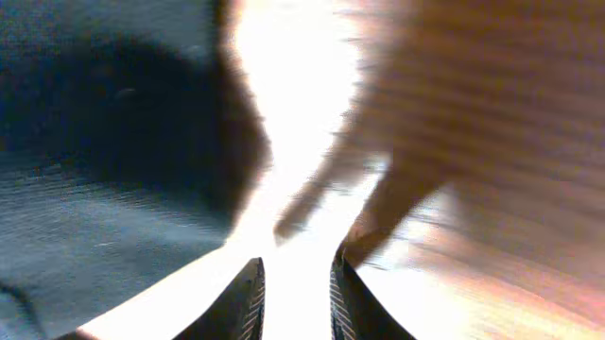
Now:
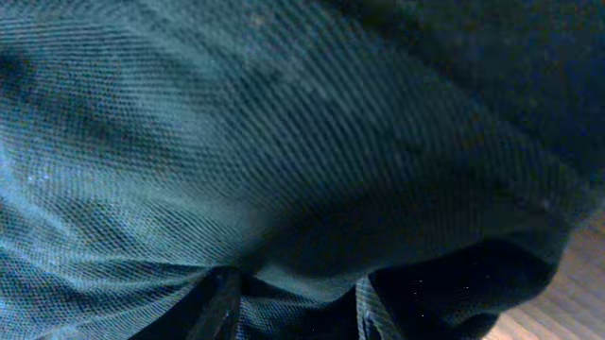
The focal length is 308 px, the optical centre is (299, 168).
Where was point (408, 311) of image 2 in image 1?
on the gripper
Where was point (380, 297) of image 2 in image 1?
on the gripper
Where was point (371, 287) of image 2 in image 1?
on the gripper
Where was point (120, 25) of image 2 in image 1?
out of view
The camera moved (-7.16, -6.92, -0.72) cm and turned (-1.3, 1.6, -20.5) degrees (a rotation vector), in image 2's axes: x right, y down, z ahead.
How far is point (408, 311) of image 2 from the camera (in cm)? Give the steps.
In image 1: it moves with the camera, so can't triangulate
Estimated depth ≈ 6.3 cm
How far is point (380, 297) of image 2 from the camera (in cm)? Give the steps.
In image 1: it moves with the camera, so can't triangulate
Estimated depth ≈ 7.1 cm
